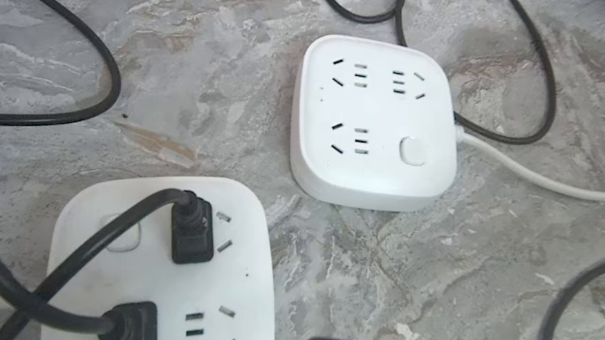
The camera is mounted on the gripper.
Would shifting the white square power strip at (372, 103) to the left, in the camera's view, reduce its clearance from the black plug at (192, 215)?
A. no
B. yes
B
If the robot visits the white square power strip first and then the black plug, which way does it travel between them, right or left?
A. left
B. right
A
